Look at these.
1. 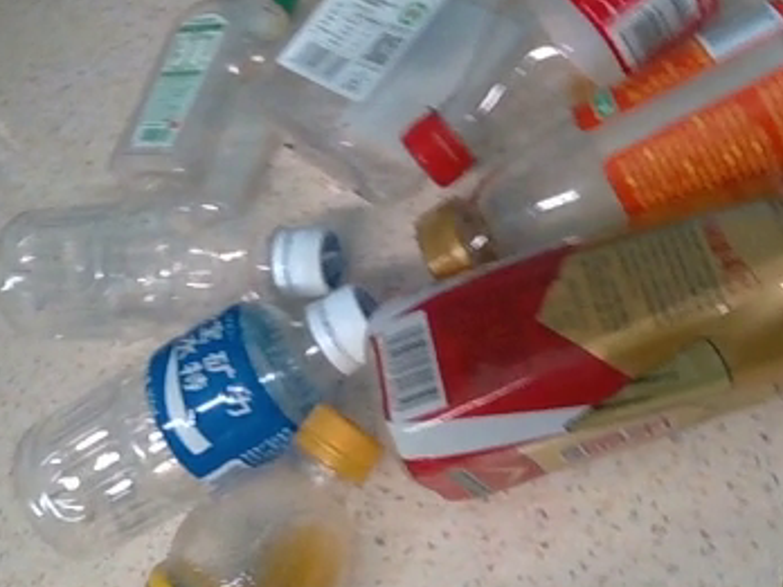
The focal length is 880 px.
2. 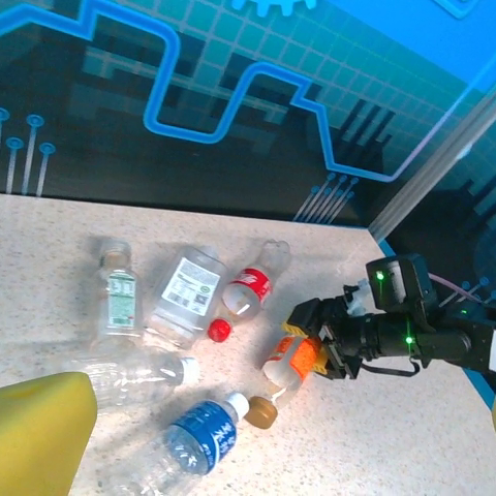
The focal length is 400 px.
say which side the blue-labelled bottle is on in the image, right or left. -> left
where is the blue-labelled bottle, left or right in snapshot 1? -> left
